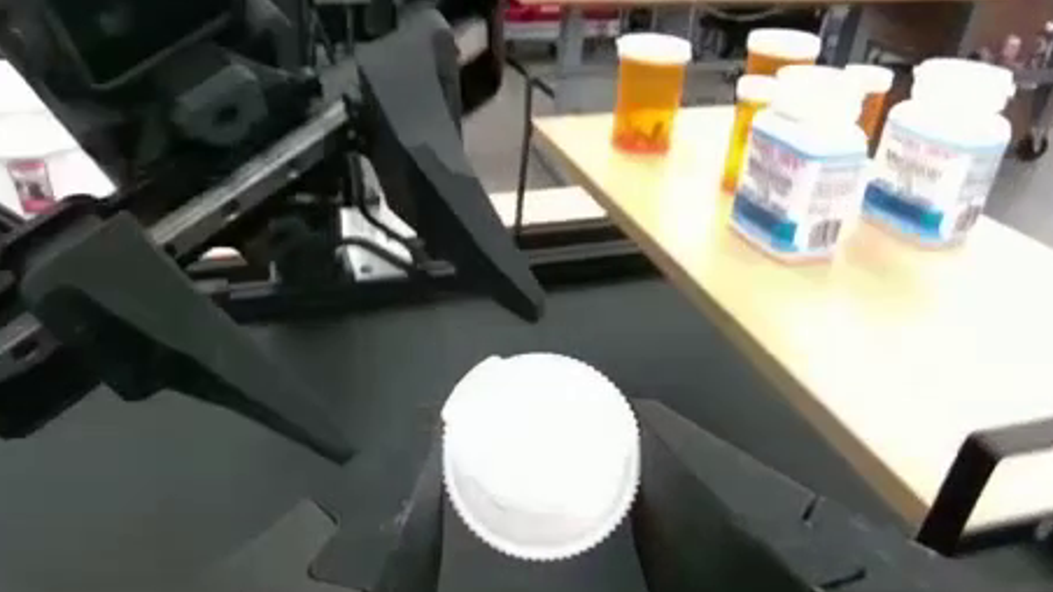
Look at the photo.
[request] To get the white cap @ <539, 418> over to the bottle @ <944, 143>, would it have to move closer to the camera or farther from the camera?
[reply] farther
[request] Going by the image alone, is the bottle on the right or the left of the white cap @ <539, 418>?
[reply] right
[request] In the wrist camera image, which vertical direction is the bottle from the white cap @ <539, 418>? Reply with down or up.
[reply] up
